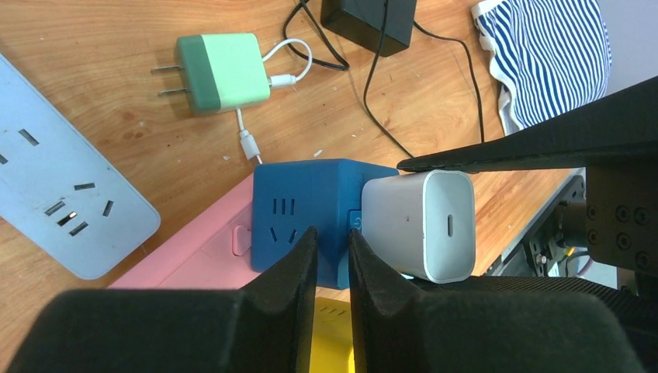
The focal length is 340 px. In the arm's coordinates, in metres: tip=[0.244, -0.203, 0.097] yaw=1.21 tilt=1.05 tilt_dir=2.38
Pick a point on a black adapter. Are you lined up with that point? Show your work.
Black adapter: at (352, 17)
Going straight down, the gripper lands at: (333, 231)
Error right in the picture ≈ 0.055 m
Error up in the picture ≈ 0.148 m
Picture right, in the arm's axes = (cos(yaw), sin(yaw)) = (cos(1.21), sin(1.21)) = (0.353, 0.936)
Picture up, in the arm's axes = (-sin(yaw), cos(yaw)) = (-0.936, 0.353)
Move = error right * picture right + error up * picture up = 0.055 * (0.353, 0.936) + 0.148 * (-0.936, 0.353) = (-0.119, 0.104) m
New position = tip + move = (0.244, -0.203) + (-0.119, 0.104) = (0.125, -0.099) m
Distance to move = sqrt((-0.119)^2 + 0.104^2) = 0.158 m
Lined up (within 0.02 m)? 0.158 >= 0.02, so no
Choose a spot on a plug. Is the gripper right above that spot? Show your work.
Plug: at (220, 66)
Going straight down, the gripper lands at: (333, 231)
Error right in the picture ≈ -0.035 m
Error up in the picture ≈ 0.088 m
Picture right, in the arm's axes = (cos(yaw), sin(yaw)) = (cos(1.21), sin(1.21)) = (0.353, 0.936)
Picture up, in the arm's axes = (-sin(yaw), cos(yaw)) = (-0.936, 0.353)
Move = error right * picture right + error up * picture up = -0.035 * (0.353, 0.936) + 0.088 * (-0.936, 0.353) = (-0.095, -0.002) m
New position = tip + move = (0.244, -0.203) + (-0.095, -0.002) = (0.149, -0.205) m
Distance to move = sqrt((-0.095)^2 + (-0.002)^2) = 0.095 m
Lined up (within 0.02 m)? 0.095 >= 0.02, so no
